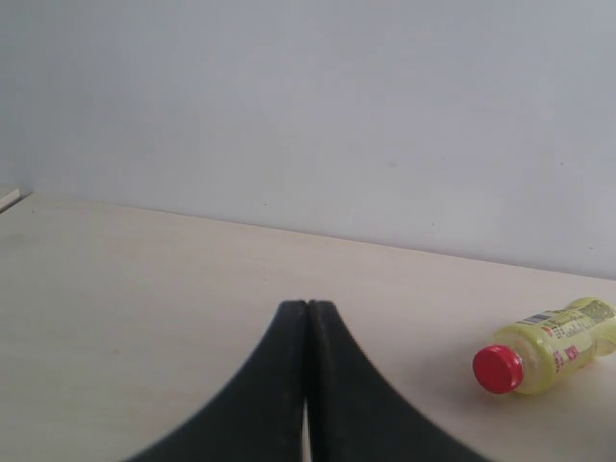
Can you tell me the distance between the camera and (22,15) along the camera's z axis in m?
0.594

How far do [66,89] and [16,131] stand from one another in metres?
0.101

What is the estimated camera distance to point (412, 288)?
0.611m

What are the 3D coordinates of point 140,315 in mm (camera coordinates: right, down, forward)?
(-167, 106, 478)

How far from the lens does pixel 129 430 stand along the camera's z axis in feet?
1.162

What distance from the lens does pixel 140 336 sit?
1.475ft

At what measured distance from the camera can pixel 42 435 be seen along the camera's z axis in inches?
13.40

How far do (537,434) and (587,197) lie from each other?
14.95 inches

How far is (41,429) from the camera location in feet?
1.130

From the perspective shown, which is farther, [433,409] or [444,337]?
[444,337]

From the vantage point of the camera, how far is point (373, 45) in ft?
1.928

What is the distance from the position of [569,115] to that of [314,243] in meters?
0.375

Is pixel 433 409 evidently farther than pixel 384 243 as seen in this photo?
No

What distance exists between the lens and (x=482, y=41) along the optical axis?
22.85 inches

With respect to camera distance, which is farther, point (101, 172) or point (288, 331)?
point (101, 172)

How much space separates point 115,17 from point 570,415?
657 mm

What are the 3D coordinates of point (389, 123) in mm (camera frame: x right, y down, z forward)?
(110, -114, 630)

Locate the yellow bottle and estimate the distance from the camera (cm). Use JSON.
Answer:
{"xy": [550, 346], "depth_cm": 43.5}
